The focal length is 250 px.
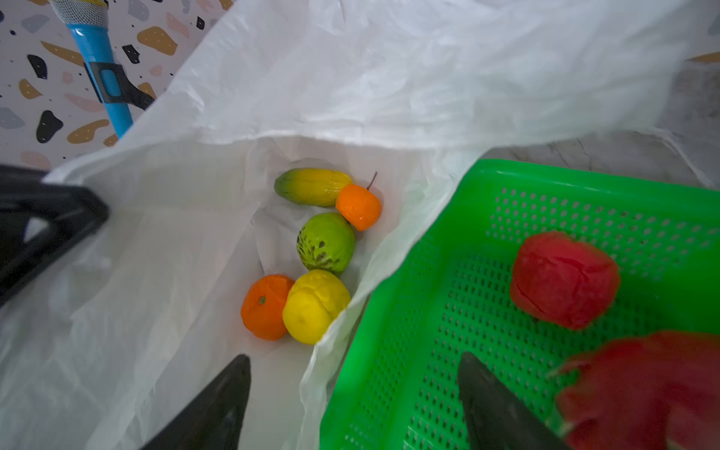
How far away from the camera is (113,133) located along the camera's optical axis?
48.7 cm

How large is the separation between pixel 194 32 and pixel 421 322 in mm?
682

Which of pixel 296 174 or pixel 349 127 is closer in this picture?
pixel 349 127

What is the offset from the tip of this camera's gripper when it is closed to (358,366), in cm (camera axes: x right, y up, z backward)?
(0.4, -4.7, -9.0)

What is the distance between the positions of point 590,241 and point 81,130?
2.484 feet

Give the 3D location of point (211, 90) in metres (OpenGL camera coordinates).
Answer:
(-0.073, 0.064, -0.128)

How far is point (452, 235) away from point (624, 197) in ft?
0.431

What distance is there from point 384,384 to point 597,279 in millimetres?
181

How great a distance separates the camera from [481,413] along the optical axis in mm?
78

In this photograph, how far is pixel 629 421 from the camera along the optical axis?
131 millimetres

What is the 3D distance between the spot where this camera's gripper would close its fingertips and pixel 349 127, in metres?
0.090

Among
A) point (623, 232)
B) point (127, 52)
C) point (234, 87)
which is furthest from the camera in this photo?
point (127, 52)

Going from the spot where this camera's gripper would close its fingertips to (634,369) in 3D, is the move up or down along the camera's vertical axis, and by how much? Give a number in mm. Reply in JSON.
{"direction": "down", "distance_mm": 27}

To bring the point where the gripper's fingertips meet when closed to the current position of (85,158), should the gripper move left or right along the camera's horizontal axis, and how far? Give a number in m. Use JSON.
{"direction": "left", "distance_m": 0.095}

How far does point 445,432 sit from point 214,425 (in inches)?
8.96

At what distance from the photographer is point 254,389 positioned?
0.280 meters

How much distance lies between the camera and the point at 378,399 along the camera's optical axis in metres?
0.211

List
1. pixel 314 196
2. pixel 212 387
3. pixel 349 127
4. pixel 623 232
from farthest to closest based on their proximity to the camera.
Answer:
pixel 314 196, pixel 623 232, pixel 349 127, pixel 212 387

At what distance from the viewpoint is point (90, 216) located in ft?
0.299

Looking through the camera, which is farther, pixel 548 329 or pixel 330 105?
pixel 548 329

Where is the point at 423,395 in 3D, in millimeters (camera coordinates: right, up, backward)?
(66, -153, -239)

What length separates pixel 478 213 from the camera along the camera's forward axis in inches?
9.92

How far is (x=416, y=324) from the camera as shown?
0.256 metres

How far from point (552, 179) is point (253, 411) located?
1.168 ft

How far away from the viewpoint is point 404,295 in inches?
8.56

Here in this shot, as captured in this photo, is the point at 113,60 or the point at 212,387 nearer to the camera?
the point at 212,387

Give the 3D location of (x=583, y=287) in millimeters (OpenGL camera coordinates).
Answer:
(169, -44, -185)
